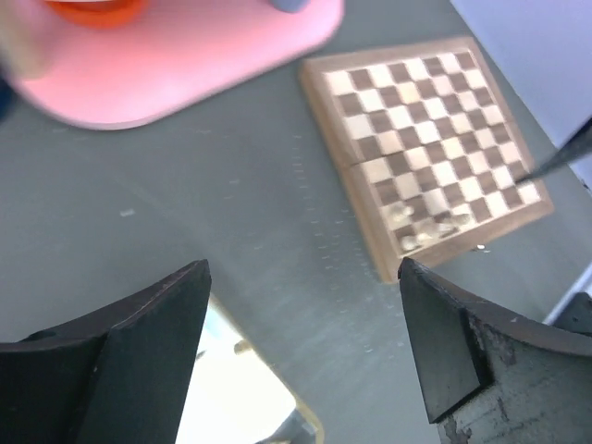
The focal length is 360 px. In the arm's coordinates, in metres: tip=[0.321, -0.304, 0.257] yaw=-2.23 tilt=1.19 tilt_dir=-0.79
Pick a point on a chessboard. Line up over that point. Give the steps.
Chessboard: pixel (428, 150)
Going straight down, the gripper lands at: (234, 306)
Error right in the image ≈ 0.233 m
Error up in the image ≈ 0.198 m
Image right, in the arm's axes = (cos(yaw), sin(yaw)) = (cos(-2.23), sin(-2.23)) = (-0.612, -0.790)
Image up, in the arm's axes = (-sin(yaw), cos(yaw)) = (0.790, -0.612)
Move = error right × image right + error up × image up = 0.233 × (-0.612, -0.790) + 0.198 × (0.790, -0.612) = (0.014, -0.305) m
Goal = tip + move = (0.321, -0.304) + (0.014, -0.305) = (0.335, -0.609) m
Length of the move = √(0.014² + (-0.305)²) = 0.305 m
Already lined up (within 0.02 m)? 0.305 ≥ 0.02, so no
